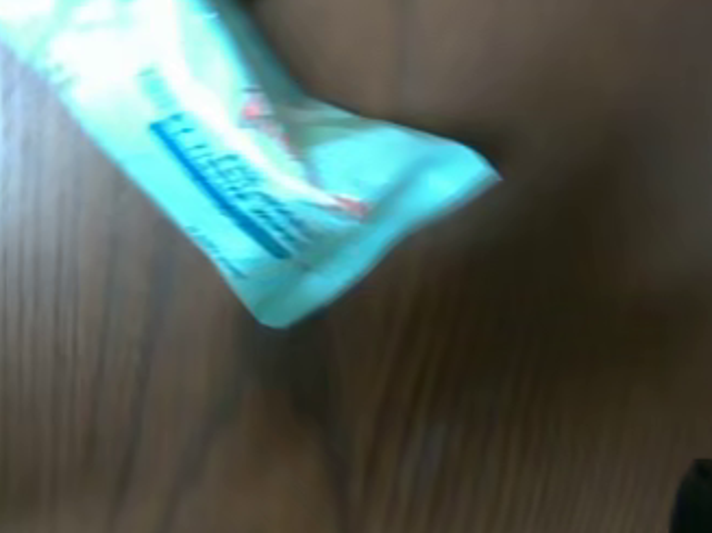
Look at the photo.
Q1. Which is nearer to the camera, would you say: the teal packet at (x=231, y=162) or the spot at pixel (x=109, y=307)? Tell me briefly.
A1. The teal packet at (x=231, y=162) is nearer.

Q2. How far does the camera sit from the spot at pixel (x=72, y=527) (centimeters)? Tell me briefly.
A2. The camera is 23.1 cm from the spot at pixel (x=72, y=527).

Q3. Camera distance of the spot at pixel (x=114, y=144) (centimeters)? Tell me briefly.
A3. 17.6 cm or so.

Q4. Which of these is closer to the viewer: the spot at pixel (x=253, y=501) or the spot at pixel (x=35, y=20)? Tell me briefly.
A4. The spot at pixel (x=35, y=20) is in front.

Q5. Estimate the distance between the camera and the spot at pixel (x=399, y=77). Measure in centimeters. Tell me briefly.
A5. About 22.1 cm.

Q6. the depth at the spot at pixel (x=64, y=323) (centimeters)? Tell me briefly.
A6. It's roughly 21.4 cm from the lens.

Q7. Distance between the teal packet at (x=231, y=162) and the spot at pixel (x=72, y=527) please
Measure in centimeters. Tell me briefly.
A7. I get 14.7 cm.

